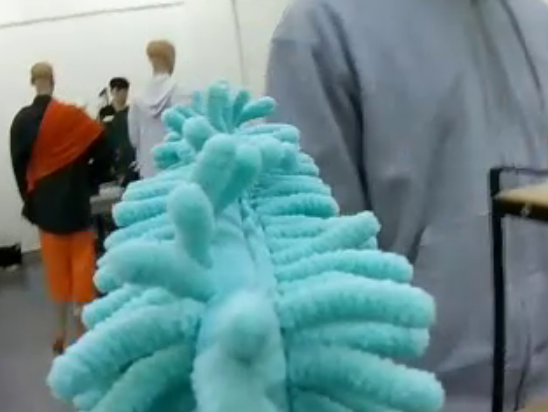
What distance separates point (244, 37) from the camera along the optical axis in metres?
6.260

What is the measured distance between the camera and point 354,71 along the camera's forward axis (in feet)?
2.176

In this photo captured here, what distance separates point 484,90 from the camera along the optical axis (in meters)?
0.682

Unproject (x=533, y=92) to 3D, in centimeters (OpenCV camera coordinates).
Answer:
(31.2, -13.8, 71.1)

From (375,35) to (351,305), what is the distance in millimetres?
607

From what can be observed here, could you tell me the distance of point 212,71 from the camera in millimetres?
6275

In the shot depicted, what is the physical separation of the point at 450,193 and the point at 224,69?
5.846 m

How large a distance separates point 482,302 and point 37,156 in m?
3.014

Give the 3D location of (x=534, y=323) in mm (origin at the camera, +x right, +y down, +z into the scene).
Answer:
(317, 135, 711)

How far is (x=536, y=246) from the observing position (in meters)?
0.724

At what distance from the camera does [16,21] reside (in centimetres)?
552.5

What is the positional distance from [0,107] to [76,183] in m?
2.889

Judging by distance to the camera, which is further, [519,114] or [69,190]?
[69,190]

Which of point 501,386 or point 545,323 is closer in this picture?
point 501,386

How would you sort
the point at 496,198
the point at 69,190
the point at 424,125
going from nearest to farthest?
the point at 496,198, the point at 424,125, the point at 69,190

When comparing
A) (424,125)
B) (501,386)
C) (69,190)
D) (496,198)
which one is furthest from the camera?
(69,190)

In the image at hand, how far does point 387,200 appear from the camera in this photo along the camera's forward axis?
2.206 ft

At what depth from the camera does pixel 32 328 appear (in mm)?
4189

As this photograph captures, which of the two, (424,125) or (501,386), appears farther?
(424,125)

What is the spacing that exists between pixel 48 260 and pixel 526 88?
10.959 feet

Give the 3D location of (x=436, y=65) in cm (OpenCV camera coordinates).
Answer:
(17.9, -15.3, 66.5)

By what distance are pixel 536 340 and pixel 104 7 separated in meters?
5.792

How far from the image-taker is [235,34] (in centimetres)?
625.6
